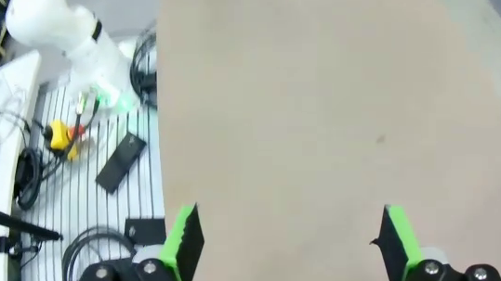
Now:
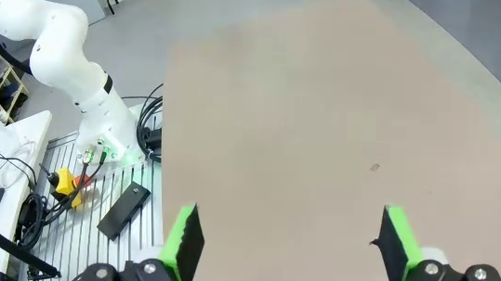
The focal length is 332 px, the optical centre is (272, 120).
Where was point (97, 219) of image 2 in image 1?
[94, 171]
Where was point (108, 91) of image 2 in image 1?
[96, 40]
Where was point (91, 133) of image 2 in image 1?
[82, 80]
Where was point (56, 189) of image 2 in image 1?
[50, 144]
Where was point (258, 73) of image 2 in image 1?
[261, 18]
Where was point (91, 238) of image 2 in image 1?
[90, 192]
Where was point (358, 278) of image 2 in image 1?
[357, 261]
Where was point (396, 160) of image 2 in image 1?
[405, 136]
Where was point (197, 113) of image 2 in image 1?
[194, 64]
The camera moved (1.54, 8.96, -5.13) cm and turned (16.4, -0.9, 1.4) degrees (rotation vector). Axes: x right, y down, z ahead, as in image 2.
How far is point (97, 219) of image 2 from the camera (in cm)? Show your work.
In image 1: (94, 171)
Lens distortion: too large to triangulate
Depth ~ 70.9 cm
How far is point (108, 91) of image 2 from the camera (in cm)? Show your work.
In image 1: (96, 40)
Lens distortion: too large to triangulate
Depth ~ 74.3 cm
